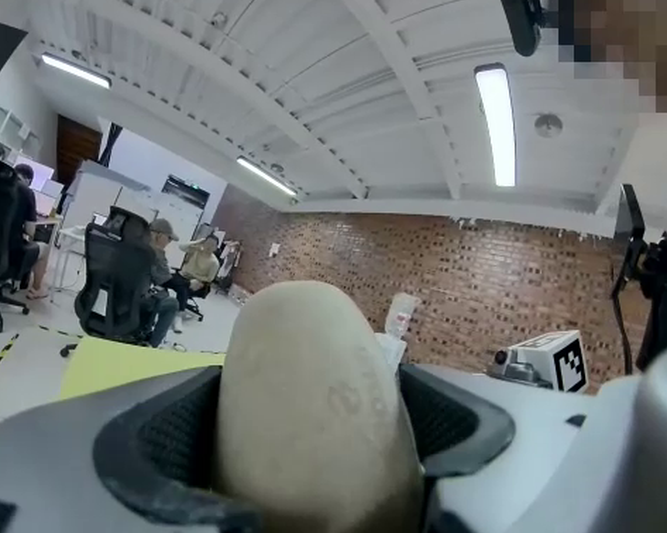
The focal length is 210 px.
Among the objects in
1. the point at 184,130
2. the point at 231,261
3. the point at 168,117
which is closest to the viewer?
the point at 168,117

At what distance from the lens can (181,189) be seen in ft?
19.809

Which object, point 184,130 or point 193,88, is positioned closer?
point 193,88

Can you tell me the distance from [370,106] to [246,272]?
14.425 ft

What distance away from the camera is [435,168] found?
7.912ft

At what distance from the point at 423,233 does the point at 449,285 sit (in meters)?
0.753

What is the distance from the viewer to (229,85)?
1640 millimetres

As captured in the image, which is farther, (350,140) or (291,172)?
(291,172)

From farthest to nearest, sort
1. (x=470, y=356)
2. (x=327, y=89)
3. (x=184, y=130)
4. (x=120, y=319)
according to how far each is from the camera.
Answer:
(x=184, y=130), (x=470, y=356), (x=327, y=89), (x=120, y=319)

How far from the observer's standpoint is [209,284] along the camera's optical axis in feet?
8.669

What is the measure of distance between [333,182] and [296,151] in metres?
0.945

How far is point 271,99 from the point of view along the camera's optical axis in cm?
195.9

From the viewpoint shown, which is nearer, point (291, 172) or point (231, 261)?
point (291, 172)

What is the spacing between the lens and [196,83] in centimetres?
181.4

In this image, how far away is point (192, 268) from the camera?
2.461m

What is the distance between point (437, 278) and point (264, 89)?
289.8 cm

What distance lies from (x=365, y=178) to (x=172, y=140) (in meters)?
3.346

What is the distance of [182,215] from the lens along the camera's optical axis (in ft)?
12.639

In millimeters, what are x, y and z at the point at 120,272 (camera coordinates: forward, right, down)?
(931, -1279, 39)

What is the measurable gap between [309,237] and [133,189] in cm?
376.3

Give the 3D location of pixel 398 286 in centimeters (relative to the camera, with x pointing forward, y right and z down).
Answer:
(267.3, 82.5, 25.8)

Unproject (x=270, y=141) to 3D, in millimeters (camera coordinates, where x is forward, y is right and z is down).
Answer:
(2887, -935, -1916)

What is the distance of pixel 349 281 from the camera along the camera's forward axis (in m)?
3.145
